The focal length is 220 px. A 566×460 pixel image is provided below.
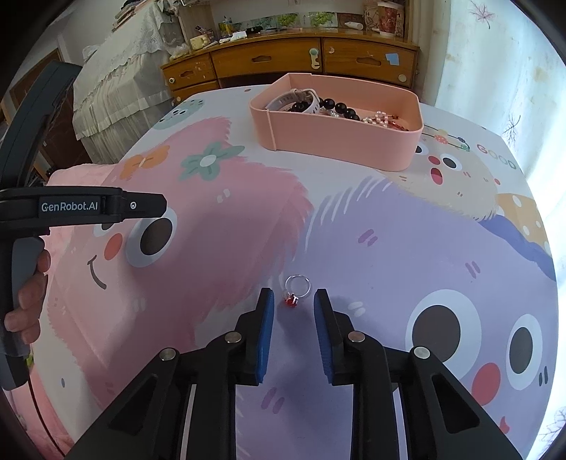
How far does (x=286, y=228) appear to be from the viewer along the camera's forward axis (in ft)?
0.544

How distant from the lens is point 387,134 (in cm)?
15.3

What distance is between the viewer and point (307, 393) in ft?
0.351

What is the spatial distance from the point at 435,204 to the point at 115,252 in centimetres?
32.4

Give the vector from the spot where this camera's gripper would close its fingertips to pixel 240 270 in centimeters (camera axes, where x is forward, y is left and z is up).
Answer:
(2.3, 3.9, 1.7)

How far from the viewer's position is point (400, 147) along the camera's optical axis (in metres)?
0.160

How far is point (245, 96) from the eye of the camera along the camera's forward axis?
0.320 metres

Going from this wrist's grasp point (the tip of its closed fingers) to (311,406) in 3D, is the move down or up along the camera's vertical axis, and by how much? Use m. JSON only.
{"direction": "down", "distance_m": 0.060}

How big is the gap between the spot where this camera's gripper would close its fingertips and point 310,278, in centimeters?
2.2

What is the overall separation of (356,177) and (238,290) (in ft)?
0.453

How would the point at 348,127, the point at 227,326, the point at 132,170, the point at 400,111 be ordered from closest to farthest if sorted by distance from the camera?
the point at 227,326
the point at 348,127
the point at 400,111
the point at 132,170

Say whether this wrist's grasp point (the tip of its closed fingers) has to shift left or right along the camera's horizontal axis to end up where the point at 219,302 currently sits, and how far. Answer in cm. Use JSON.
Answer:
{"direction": "left", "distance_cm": 5.2}

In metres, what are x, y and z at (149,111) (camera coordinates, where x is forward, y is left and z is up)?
(0.877, 0.825, 0.762)

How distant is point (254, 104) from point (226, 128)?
0.258 ft

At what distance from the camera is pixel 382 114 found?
216mm

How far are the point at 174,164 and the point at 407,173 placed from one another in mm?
270

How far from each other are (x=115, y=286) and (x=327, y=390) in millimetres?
205

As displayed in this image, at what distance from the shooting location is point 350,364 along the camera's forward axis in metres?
0.067

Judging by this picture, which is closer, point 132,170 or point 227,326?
point 227,326

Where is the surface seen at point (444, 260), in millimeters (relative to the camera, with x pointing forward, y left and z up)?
(136, -115, -13)

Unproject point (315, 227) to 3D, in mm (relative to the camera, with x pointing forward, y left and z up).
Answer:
(163, -17, 12)

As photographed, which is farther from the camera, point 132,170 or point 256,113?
point 132,170

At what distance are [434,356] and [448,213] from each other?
0.147 metres

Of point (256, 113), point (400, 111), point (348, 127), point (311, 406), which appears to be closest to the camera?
point (311, 406)

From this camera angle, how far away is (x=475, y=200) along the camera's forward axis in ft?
0.523

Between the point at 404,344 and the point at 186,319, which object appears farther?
the point at 186,319

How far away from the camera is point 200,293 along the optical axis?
147mm
